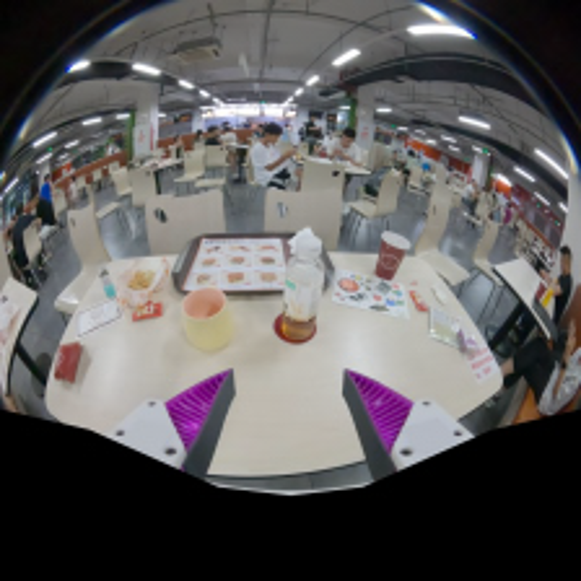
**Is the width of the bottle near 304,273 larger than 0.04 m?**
yes

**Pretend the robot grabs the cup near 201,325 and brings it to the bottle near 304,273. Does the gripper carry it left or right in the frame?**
right

